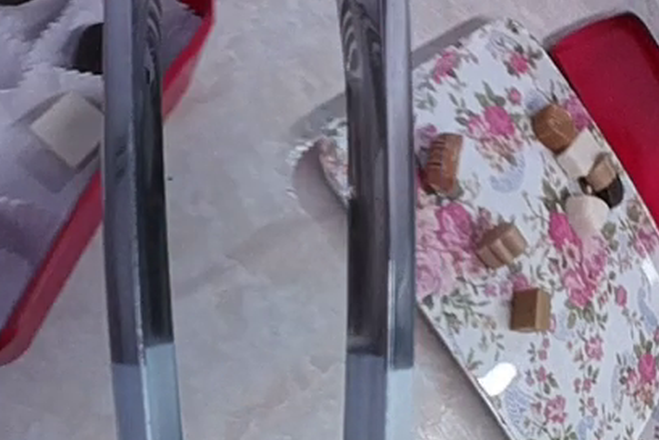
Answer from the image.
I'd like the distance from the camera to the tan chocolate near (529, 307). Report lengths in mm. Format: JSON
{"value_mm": 288}
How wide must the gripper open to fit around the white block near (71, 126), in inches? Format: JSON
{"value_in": 1.0}
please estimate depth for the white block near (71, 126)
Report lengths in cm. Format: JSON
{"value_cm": 23.3}
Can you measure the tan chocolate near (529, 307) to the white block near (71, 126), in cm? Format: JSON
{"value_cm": 24.9}
